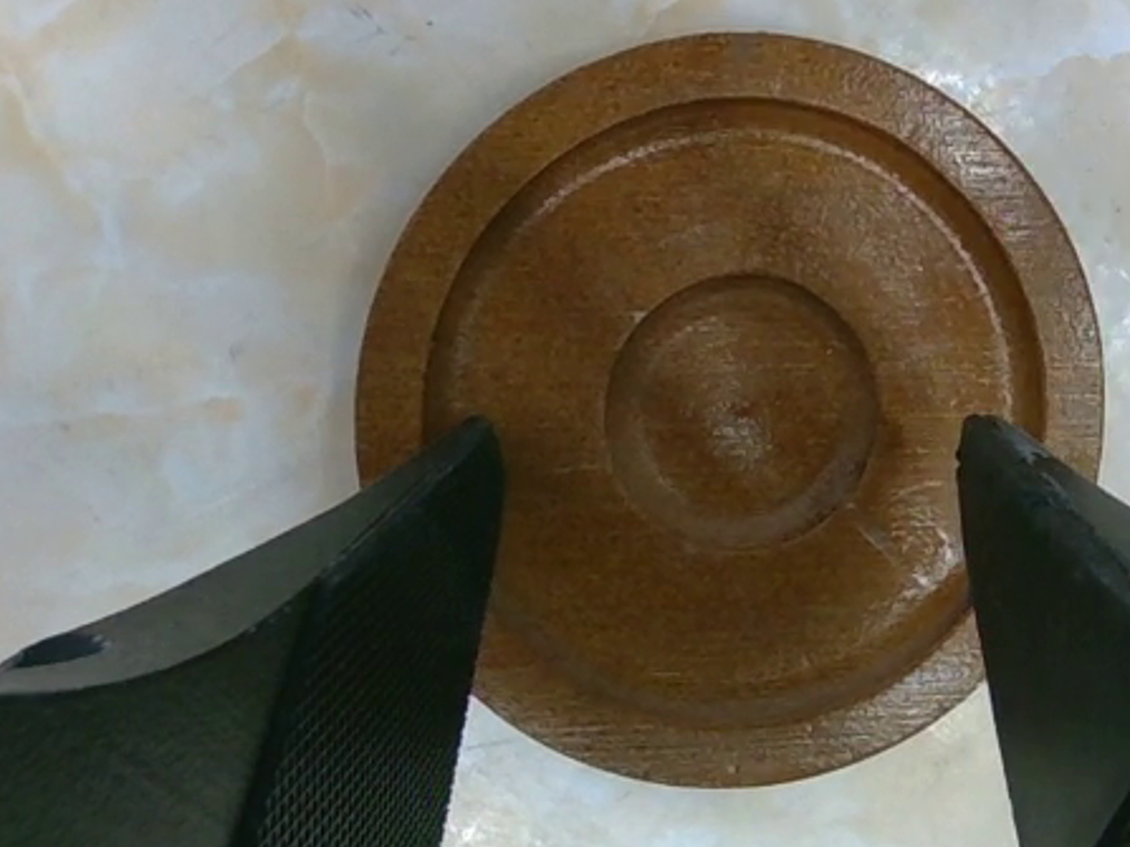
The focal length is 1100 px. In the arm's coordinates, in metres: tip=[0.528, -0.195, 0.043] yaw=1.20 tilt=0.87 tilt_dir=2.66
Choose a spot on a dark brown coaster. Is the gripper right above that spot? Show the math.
Dark brown coaster: pixel (736, 271)
Going straight down, the gripper lands at: (717, 434)
Offset right in the image ≈ 0.002 m
Offset up in the image ≈ 0.024 m
Image right, in the arm's axes = (cos(yaw), sin(yaw)) = (cos(1.20), sin(1.20)) = (0.362, 0.932)
Image up, in the arm's axes = (-sin(yaw), cos(yaw)) = (-0.932, 0.362)
Move = offset right × image right + offset up × image up = 0.002 × (0.362, 0.932) + 0.024 × (-0.932, 0.362) = (-0.022, 0.011) m
Goal = tip + move = (0.528, -0.195) + (-0.022, 0.011) = (0.506, -0.184) m
Length of the move = √((-0.022)² + 0.011²) = 0.025 m
Lined up (within 0.02 m)? 0.025 ≥ 0.02, so no
